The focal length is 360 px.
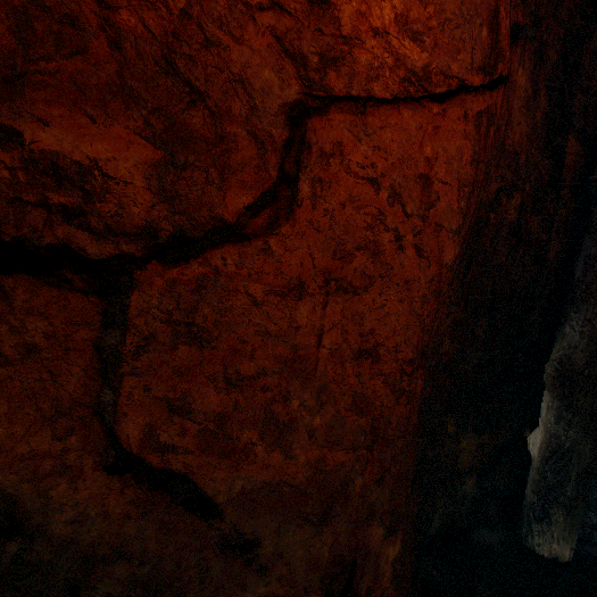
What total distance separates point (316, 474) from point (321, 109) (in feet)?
4.05

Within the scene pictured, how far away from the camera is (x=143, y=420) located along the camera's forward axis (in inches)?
43.3

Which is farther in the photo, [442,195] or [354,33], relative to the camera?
[442,195]

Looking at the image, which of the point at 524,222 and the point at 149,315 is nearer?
the point at 149,315

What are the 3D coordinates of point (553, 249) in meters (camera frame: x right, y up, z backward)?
(1.87, 0.36, -2.59)

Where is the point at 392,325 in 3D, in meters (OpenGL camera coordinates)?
(0.38, -0.11, -1.42)

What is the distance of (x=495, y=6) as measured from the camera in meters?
1.62

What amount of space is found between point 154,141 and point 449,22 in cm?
126

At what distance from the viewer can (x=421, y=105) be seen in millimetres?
1431

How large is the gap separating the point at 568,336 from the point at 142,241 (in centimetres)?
276

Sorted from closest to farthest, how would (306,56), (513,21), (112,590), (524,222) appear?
(112,590) → (306,56) → (513,21) → (524,222)

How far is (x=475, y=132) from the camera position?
1.60 metres

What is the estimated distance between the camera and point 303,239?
128cm

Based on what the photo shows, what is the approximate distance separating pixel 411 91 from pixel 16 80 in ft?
4.09

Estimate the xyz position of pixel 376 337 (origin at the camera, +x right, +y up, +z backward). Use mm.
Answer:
(307, -152, -1397)

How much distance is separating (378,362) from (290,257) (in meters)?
0.53

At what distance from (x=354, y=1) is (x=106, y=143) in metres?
0.96

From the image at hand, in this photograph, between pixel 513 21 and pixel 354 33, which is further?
pixel 513 21

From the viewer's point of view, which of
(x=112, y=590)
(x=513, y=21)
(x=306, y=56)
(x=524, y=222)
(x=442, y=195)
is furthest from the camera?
(x=524, y=222)

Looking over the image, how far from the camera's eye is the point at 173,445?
3.64ft

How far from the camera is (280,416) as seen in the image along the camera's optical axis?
120 centimetres

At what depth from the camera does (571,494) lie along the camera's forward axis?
7.67ft

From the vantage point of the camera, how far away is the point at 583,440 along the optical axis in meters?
2.34
